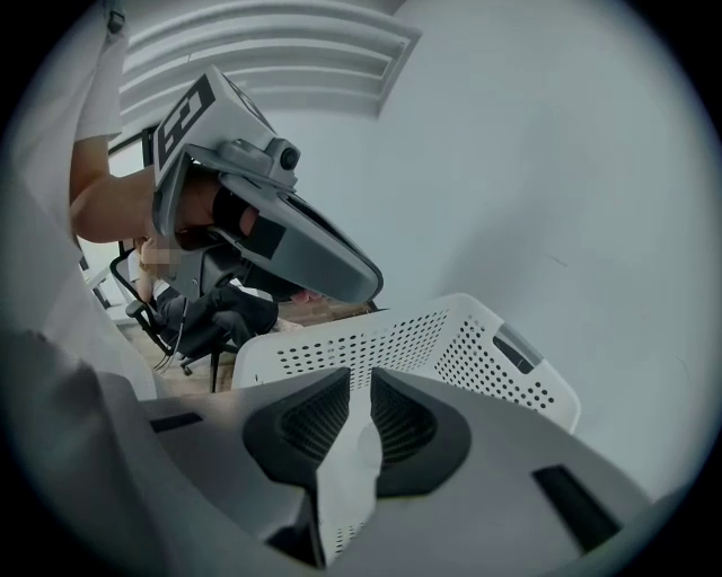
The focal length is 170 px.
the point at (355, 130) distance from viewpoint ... 0.795 m.
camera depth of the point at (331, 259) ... 0.083 m.
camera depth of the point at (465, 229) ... 0.535 m.
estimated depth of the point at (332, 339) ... 0.207 m.
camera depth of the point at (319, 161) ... 0.989 m.
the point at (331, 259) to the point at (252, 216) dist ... 0.046 m.
